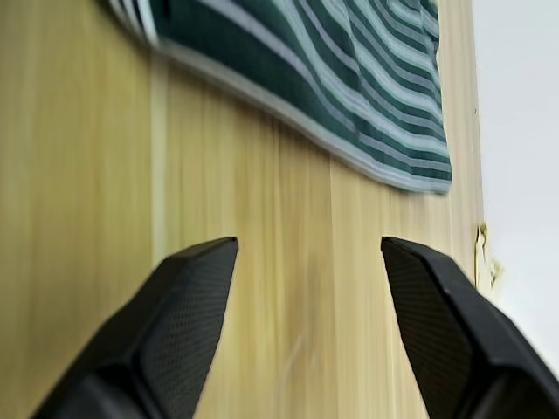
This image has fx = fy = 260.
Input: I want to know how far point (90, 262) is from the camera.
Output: It's roughly 3.3 inches from the lens.
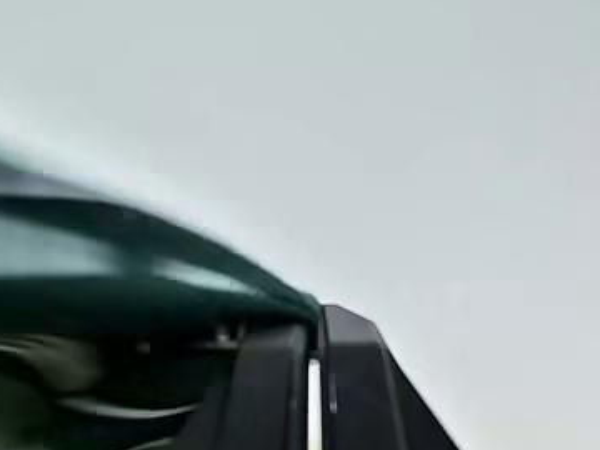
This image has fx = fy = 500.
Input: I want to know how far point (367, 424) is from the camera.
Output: It's roughly 2.5 inches from the lens.
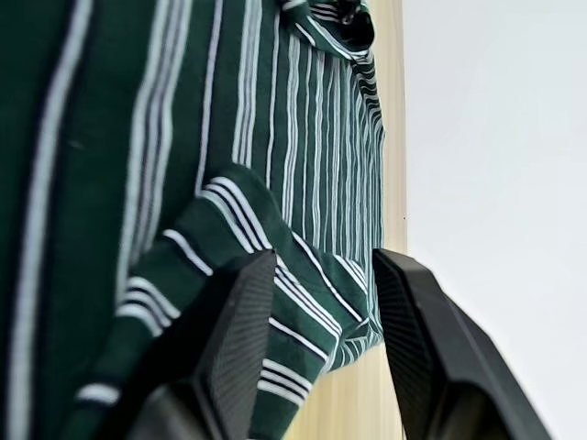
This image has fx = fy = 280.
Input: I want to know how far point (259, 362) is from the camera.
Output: It's roughly 3.3 inches from the lens.
